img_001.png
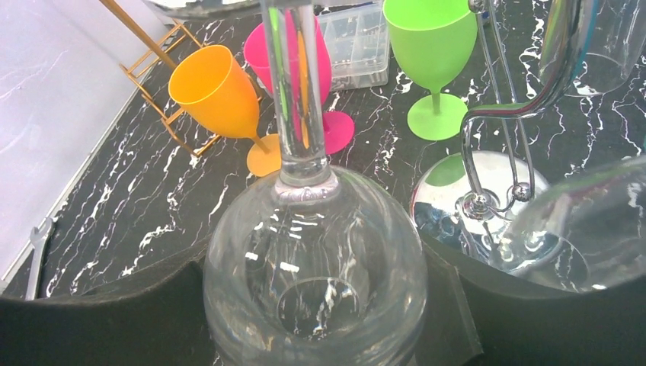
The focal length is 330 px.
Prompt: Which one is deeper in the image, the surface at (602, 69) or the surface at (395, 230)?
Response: The surface at (602, 69)

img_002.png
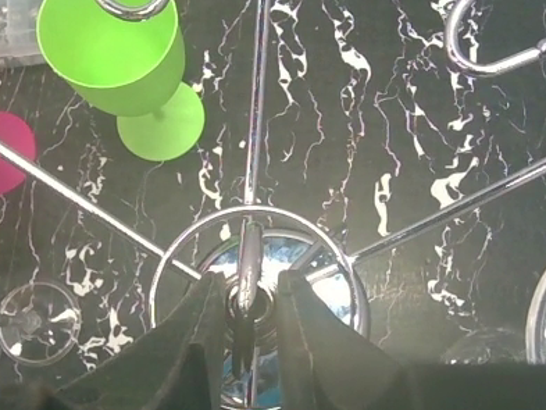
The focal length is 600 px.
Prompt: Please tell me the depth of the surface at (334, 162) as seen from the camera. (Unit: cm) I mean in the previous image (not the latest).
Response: 44.7 centimetres

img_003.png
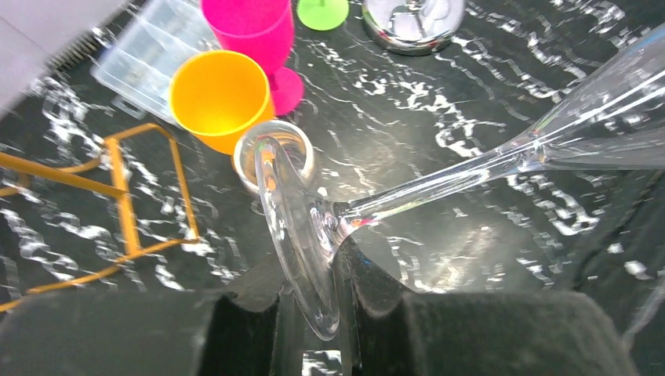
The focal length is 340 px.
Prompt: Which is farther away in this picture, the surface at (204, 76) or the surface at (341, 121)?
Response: The surface at (341, 121)

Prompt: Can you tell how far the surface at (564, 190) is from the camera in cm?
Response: 42.3 centimetres

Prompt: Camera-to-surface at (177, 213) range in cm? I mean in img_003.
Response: 43.5 centimetres

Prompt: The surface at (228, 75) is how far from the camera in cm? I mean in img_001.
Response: 33.5 centimetres

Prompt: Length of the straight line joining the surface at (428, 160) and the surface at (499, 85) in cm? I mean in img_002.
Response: 9.1 centimetres

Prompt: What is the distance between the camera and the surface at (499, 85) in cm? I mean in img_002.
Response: 51.4 centimetres

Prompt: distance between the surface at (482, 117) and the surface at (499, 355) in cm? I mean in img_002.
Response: 19.4 centimetres

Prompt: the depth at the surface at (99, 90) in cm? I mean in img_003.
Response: 48.0 centimetres

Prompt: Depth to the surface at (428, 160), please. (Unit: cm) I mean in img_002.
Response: 50.3 centimetres

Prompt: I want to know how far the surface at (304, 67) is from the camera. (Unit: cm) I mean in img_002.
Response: 52.2 centimetres

